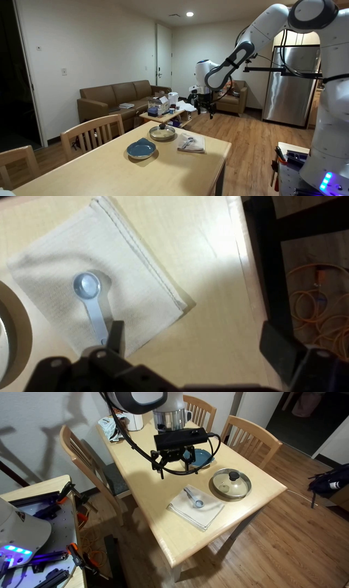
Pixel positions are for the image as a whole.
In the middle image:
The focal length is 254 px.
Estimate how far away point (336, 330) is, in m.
1.200
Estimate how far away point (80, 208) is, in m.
0.376
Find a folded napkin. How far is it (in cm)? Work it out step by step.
Location: (138, 298)
Endpoints: (55, 228), (144, 343)
Size in pixels = √((144 - 55)² + (343 - 228)²) = 145 px
Physical size ≈ 21.7 cm
Depth = focal length · physical size / size in pixels = 254 · 21.7 / 145 = 38.0 cm
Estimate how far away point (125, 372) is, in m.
0.098
